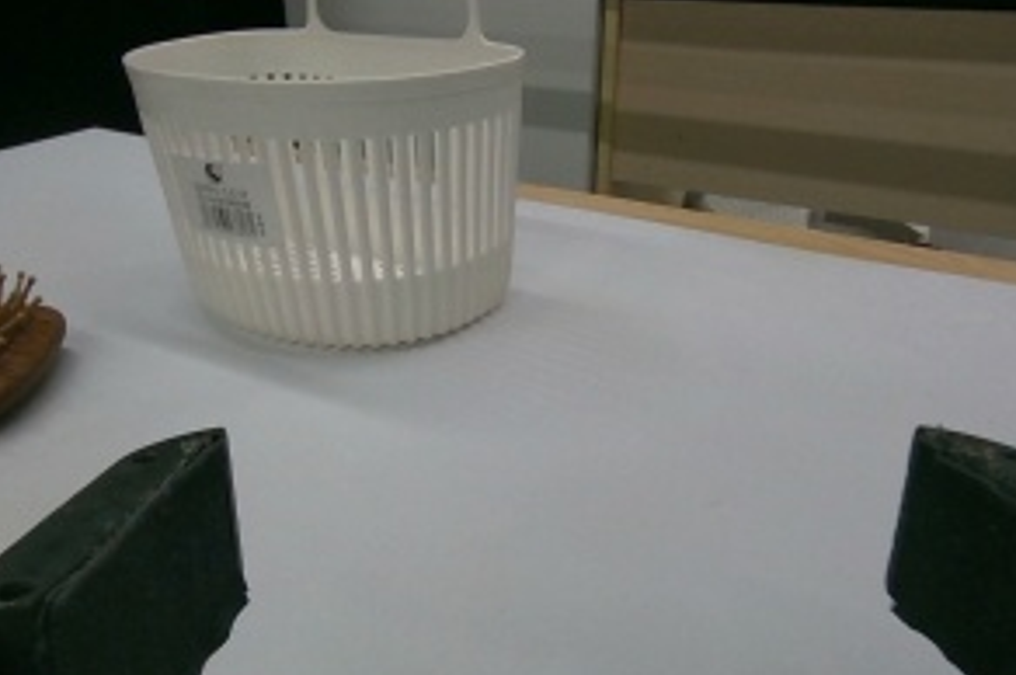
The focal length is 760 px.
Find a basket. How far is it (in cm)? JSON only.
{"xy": [328, 133], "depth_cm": 24.7}
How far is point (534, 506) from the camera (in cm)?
22.0
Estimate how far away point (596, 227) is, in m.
0.422
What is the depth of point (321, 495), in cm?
22.4
